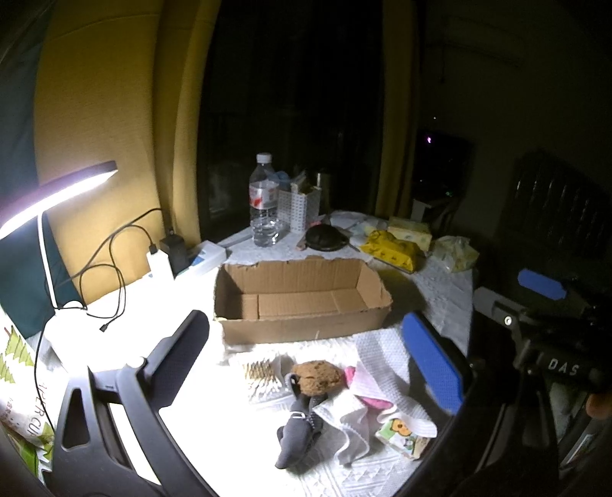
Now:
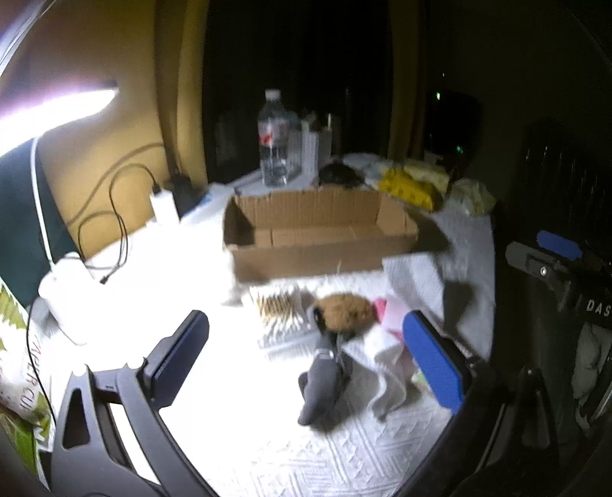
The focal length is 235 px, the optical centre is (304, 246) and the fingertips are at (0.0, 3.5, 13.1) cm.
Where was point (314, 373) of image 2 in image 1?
[288, 429]
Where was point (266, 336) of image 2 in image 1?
[250, 396]
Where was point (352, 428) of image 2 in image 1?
[322, 472]
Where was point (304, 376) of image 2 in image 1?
[281, 430]
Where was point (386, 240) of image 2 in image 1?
[360, 313]
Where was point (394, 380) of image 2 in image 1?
[358, 436]
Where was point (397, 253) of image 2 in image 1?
[368, 328]
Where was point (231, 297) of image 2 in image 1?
[220, 360]
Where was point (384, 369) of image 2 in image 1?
[348, 428]
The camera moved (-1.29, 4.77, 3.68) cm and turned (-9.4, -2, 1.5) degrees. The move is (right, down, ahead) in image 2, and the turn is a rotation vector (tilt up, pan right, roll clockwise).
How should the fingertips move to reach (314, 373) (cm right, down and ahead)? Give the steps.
Match in image 1: (288, 429)
Lens distortion: too large to triangulate
Estimated depth ≈ 17.3 cm
Right of the camera ≈ 0.8 cm
Down from the camera ≈ 10.5 cm
From the fingertips = (right, down, depth) − fingertips = (0.8, 10.5, 17.3) − (0.0, 3.5, 13.1) = (0.8, 7.0, 4.2) cm
Between the fingers? no
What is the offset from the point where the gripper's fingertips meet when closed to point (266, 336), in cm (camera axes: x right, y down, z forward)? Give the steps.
Match in image 1: (250, 396)
Lens distortion: too large to triangulate
Estimated depth ≈ 21.9 cm
Right of the camera ≈ -3.8 cm
Down from the camera ≈ 8.9 cm
From the fingertips = (right, down, depth) − fingertips = (-3.8, 8.9, 21.9) − (0.0, 3.5, 13.1) = (-3.8, 5.4, 8.8) cm
Between the fingers? no
